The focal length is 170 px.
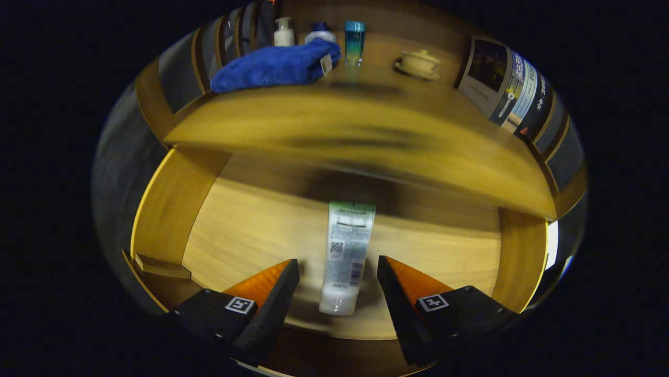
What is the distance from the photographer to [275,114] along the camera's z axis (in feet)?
0.451

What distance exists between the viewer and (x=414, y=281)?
0.093 meters

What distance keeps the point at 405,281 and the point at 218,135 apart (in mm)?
209

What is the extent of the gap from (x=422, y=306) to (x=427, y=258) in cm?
13.7

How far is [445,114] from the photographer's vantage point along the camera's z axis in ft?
0.504

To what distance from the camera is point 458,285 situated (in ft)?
0.500

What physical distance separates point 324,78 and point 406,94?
0.119 m

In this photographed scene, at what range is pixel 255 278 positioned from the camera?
0.099 m

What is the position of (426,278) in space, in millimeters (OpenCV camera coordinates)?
(62, 67, 95)

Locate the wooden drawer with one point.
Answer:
[162, 209]

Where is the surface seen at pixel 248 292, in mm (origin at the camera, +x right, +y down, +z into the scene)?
(-57, 70, 80)

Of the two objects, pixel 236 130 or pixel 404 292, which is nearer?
pixel 404 292

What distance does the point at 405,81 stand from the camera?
209 mm

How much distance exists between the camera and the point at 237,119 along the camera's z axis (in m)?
0.137

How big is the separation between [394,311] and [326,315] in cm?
10.5

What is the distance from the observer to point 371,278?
0.168 meters

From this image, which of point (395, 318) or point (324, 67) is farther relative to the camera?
point (324, 67)

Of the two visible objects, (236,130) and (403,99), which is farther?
(403,99)
